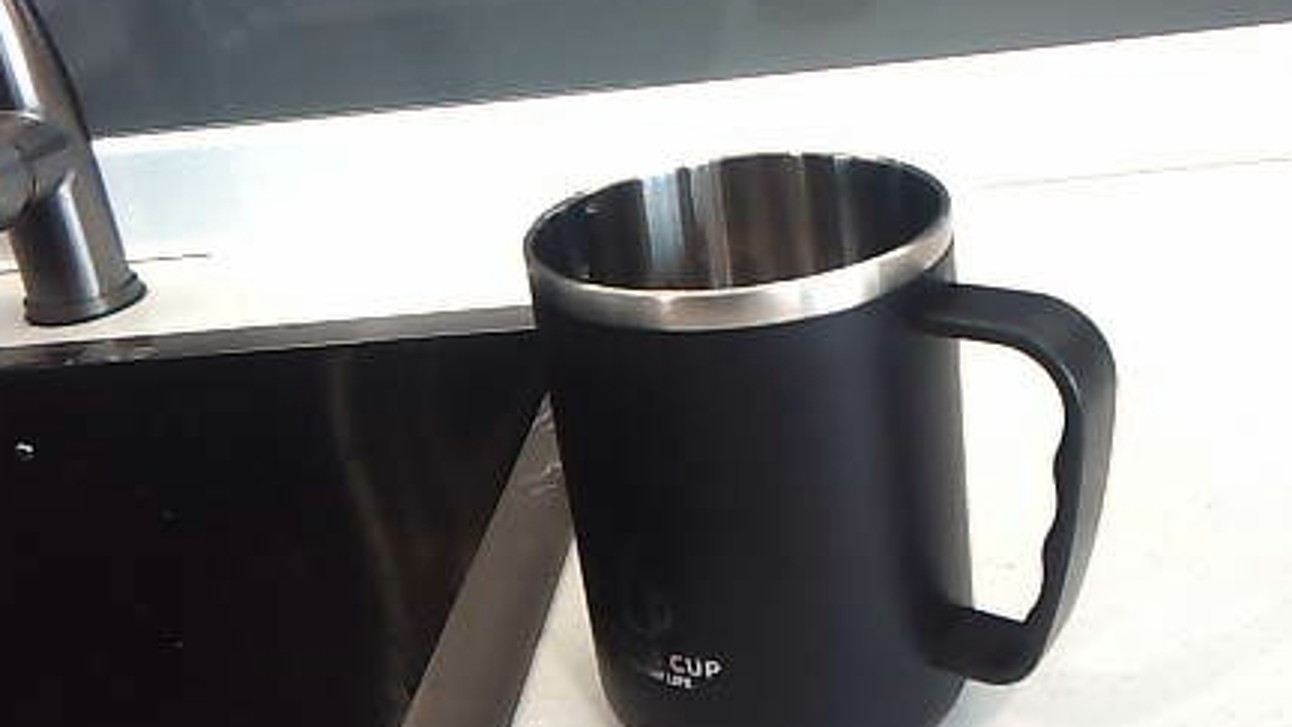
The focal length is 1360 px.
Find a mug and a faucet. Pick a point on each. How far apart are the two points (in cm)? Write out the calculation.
Mug: at (743, 315), depth ≈ 23.0 cm
Faucet: at (10, 166), depth ≈ 52.3 cm
Difference across the image ≈ 28.7 cm
Depth difference = 52.3 - 23.0 = 29.3 cm
Distance = √(difference across the image² + depth difference²) = √(28.7² + 29.3²) = 41.0 cm
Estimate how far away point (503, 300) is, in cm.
54.3
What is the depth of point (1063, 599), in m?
0.254
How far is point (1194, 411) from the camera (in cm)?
40.2
